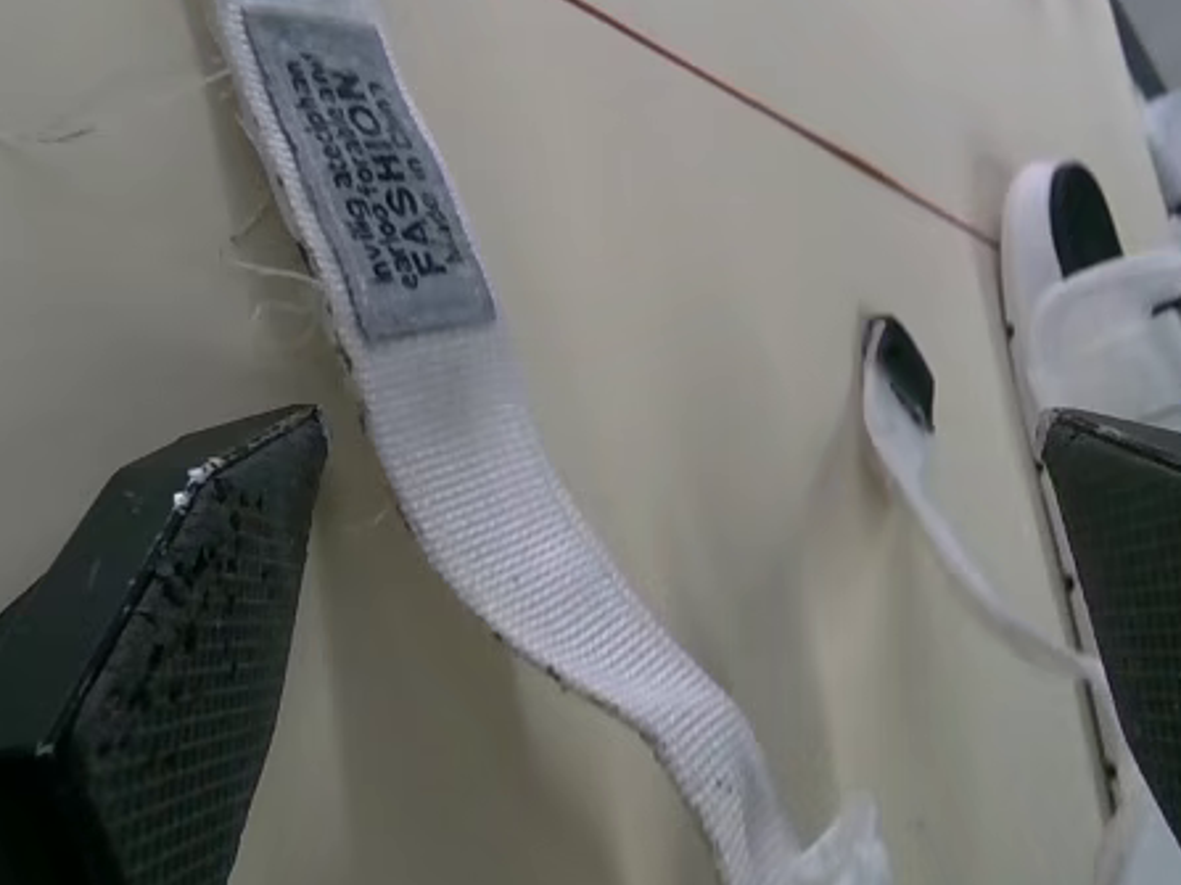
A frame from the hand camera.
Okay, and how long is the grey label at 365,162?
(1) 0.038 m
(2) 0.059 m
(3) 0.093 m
1
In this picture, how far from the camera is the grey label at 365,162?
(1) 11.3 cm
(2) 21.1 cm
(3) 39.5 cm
1
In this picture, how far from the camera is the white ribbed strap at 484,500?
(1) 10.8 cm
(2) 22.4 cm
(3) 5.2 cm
1
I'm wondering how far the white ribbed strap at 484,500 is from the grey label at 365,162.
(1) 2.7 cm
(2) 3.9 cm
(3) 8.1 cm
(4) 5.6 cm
2
